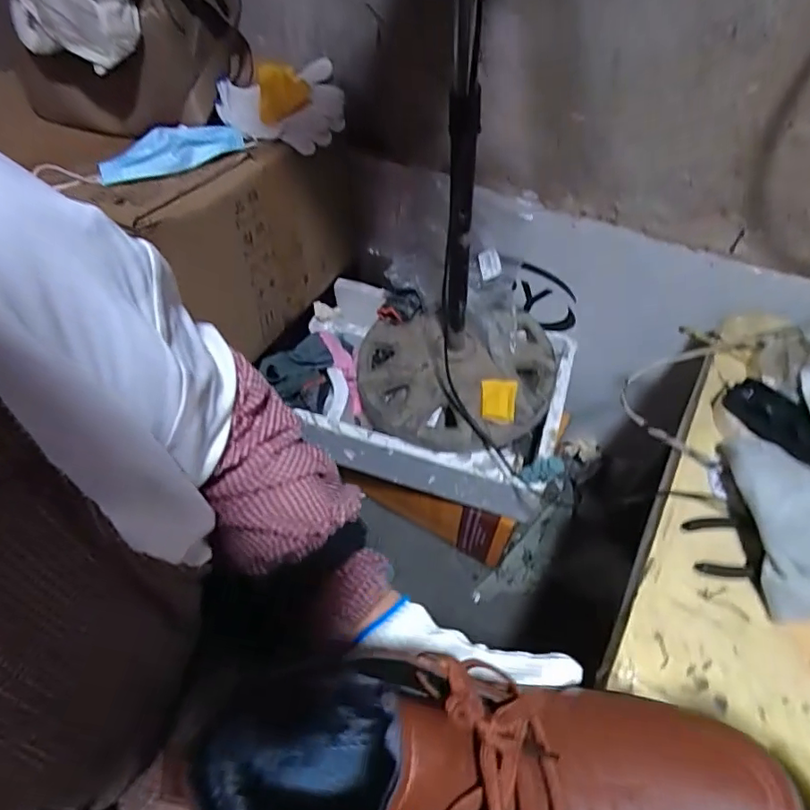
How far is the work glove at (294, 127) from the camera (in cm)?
71.7
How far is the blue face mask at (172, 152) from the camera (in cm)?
64.3
